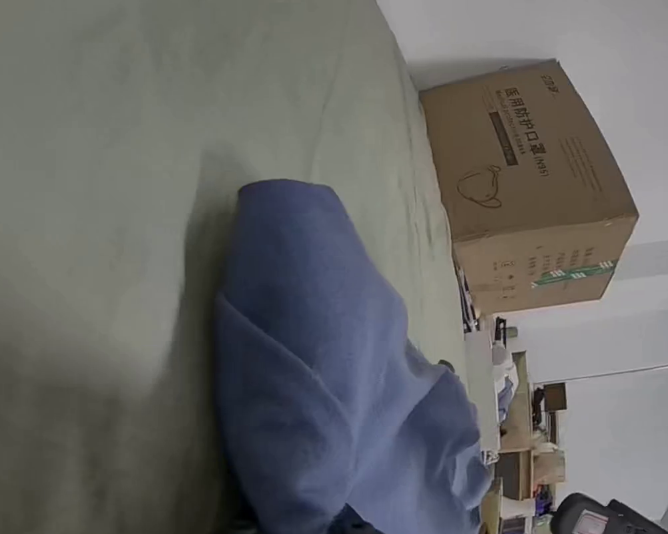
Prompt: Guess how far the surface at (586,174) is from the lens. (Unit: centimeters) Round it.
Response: Roughly 82 centimeters.

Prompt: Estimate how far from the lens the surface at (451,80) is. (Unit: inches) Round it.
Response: Roughly 45 inches.

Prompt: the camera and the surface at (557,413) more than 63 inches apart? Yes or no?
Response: Yes.

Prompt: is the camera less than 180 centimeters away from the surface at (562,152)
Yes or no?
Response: Yes.

